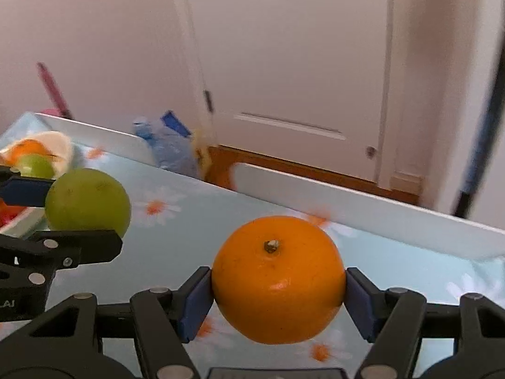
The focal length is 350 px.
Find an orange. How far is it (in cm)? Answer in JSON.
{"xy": [277, 274], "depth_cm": 11.3}
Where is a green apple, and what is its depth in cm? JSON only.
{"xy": [85, 200], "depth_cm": 16.2}
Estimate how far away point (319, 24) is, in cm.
102.0
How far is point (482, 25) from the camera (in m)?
0.189
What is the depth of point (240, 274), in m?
0.116
